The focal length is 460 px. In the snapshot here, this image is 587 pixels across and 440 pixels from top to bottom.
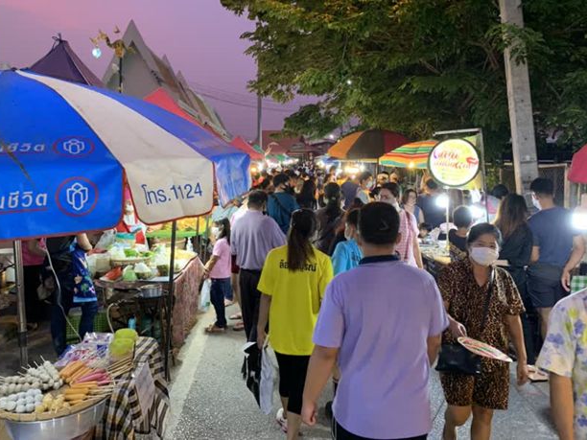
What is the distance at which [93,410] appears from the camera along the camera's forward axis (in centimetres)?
271

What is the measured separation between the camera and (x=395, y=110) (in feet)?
41.6

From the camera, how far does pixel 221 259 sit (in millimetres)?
6744

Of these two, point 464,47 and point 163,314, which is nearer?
point 163,314

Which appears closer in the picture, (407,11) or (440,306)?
(440,306)

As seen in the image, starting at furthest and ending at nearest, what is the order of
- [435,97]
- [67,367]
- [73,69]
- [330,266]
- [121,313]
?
[435,97] → [73,69] → [121,313] → [330,266] → [67,367]

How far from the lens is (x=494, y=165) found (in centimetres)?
1064

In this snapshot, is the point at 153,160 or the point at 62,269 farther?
the point at 62,269

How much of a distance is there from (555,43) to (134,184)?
929 centimetres

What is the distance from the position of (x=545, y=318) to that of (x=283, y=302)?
356 cm

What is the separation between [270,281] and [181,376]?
2.26 meters

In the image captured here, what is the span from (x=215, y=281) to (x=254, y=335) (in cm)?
273

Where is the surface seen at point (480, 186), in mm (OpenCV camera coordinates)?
(2563, -461, 6314)

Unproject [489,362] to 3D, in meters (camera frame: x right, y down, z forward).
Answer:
(1.32, 0.96, 3.10)

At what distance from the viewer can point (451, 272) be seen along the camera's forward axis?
325 centimetres

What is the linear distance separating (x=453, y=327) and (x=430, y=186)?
7.34m

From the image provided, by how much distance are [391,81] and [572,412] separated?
11.1m

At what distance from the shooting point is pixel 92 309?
521 cm

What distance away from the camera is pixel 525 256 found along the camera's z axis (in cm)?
497

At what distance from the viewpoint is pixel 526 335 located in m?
5.43

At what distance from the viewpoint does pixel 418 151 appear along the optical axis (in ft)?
32.5

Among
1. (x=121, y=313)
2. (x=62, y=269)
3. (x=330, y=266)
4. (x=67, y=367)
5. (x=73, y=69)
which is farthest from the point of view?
(x=73, y=69)

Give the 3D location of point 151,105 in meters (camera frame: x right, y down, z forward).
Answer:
(-1.14, -0.92, 3.68)
